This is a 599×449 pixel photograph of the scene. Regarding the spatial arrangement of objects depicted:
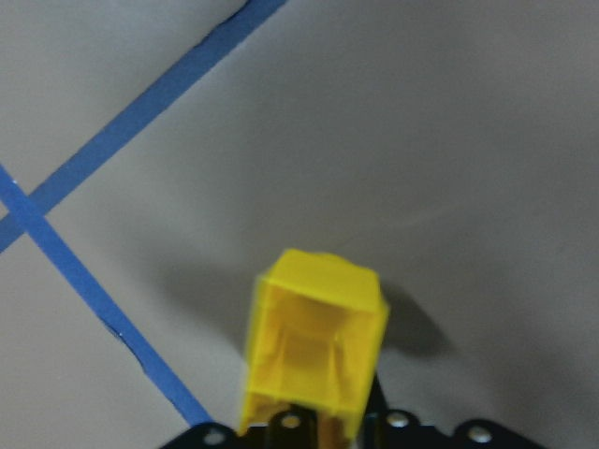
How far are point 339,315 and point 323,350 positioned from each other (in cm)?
1.4

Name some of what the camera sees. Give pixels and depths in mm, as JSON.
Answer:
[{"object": "yellow brick", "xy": [313, 355], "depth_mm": 158}]

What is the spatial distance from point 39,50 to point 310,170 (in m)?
0.114

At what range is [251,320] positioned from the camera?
17.9 centimetres

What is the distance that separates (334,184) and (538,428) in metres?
0.129

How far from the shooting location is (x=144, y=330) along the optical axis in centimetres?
18.3

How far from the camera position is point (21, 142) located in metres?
0.172

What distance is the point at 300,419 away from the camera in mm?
115

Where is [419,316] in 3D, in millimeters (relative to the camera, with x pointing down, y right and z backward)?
(36, 47, -173)

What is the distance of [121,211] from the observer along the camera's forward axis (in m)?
0.175

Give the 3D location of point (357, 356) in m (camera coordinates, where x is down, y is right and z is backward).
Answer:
(0.045, 0.019, -0.151)

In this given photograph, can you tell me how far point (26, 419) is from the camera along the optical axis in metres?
0.193

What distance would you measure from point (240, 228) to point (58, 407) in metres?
0.116

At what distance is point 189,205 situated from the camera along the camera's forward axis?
0.566 ft

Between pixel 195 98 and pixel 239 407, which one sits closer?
pixel 195 98

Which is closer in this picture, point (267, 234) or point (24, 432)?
point (267, 234)

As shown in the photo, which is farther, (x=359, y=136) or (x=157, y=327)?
(x=157, y=327)

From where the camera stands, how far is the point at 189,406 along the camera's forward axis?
18.7cm
